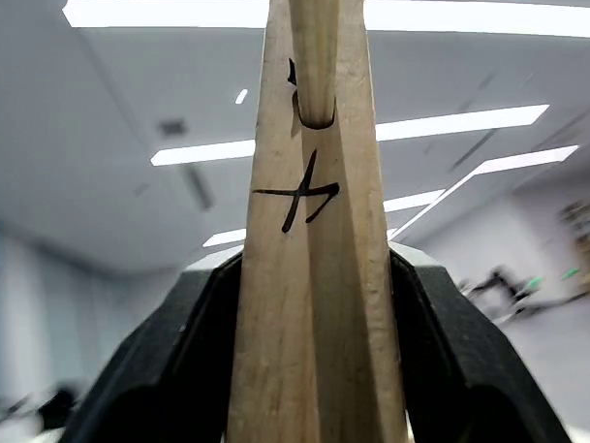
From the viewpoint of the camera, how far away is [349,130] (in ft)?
0.312

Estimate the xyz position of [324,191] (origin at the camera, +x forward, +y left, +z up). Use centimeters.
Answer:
(8.7, -0.9, 0.9)

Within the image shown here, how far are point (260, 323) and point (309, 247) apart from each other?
2.4 centimetres

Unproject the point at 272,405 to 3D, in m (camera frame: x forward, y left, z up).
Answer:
(0.068, 0.005, -0.043)

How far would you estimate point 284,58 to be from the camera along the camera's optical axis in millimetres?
110

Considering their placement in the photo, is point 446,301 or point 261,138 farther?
point 261,138

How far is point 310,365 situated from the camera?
70 mm

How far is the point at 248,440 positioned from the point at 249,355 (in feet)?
0.060

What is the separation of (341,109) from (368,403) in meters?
0.086

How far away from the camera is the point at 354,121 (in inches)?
3.80

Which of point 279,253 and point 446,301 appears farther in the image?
point 279,253

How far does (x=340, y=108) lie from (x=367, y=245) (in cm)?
4.9

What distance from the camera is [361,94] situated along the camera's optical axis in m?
0.101

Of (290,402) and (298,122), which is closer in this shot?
(290,402)

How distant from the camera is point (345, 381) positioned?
0.221ft

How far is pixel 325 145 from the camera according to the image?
0.094 metres

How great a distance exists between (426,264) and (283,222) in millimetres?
40

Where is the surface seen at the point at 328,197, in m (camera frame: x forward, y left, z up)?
(0.086, -0.010, 0.007)

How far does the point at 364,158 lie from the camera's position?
9.0cm

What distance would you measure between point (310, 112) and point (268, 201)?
0.031 m

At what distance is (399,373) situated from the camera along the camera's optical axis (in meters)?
0.067
